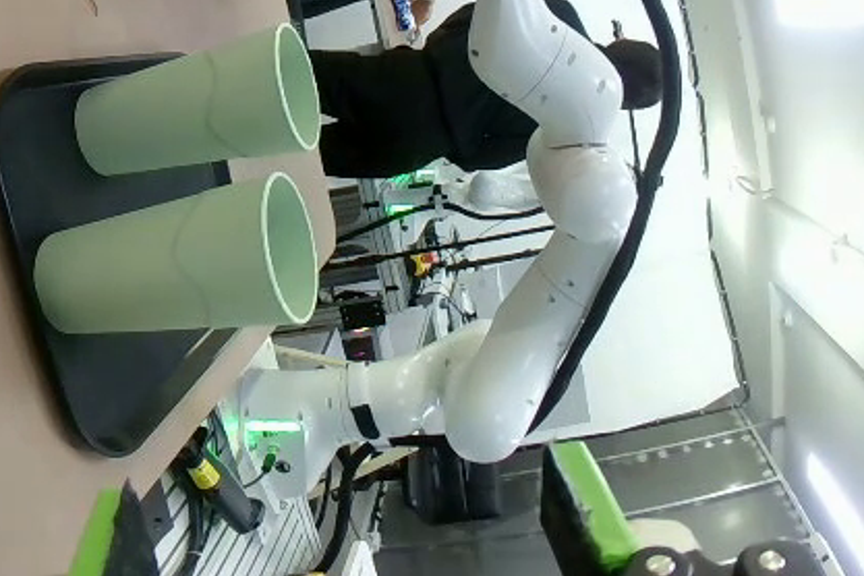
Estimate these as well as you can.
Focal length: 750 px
Question: What is the length of the cups at its widest or tallest, whichever is longer? Measure in centimetres.
Answer: My estimate is 17.0 centimetres.

Question: How wide does the hand have to open to take the cups? Measure in centimetres.
Answer: That'd be about 7.0 centimetres.

Question: Tell me the distance from the camera to the cups. Measure in centimetres.
Answer: Close to 46.0 centimetres.

